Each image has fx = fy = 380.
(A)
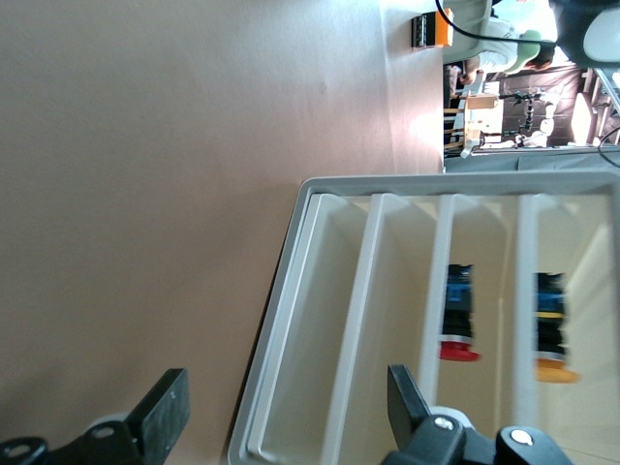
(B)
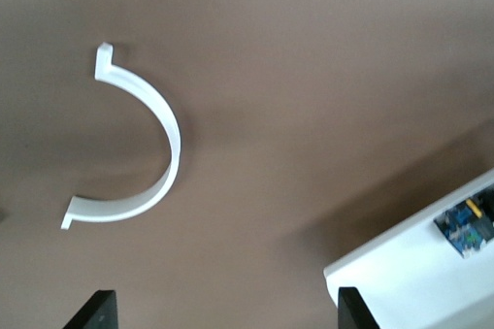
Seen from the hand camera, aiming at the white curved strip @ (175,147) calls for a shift up.
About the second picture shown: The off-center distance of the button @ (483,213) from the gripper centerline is 21.1 centimetres to the right.
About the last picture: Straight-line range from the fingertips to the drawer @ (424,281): 34.0 centimetres.
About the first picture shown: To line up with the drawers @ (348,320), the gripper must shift right.
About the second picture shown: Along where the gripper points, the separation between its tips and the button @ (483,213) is 16.3 centimetres.
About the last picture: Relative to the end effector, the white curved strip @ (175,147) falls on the left.
